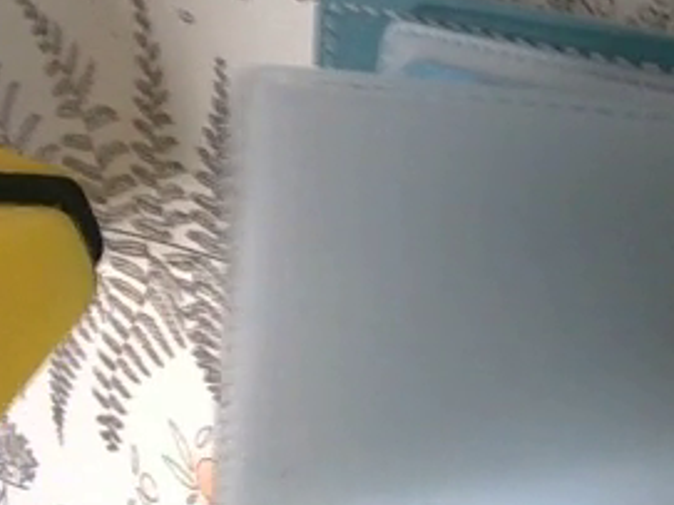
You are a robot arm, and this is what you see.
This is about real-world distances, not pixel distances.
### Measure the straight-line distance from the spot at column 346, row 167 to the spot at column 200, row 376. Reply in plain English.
The 3D distance between the spot at column 346, row 167 and the spot at column 200, row 376 comes to 8 cm.

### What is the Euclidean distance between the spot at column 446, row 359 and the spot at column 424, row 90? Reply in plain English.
Measured in 3D, the distance from the spot at column 446, row 359 to the spot at column 424, row 90 is 3 cm.

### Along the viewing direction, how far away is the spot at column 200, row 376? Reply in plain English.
Along the camera's viewing axis, the spot at column 200, row 376 is 18 cm out.

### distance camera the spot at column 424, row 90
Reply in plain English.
In camera coordinates, the spot at column 424, row 90 has a depth of 10 cm.

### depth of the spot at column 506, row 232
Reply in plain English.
The spot at column 506, row 232 appears at a camera distance of 10 cm.

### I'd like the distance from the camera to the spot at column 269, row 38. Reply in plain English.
From the look of it, the spot at column 269, row 38 is 14 cm from the camera.

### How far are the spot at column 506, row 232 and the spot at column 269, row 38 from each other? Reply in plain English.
A string stretched from the spot at column 506, row 232 to the spot at column 269, row 38 would measure 6 cm.

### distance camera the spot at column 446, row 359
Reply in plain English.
The picture puts the spot at column 446, row 359 at a depth of 11 cm.

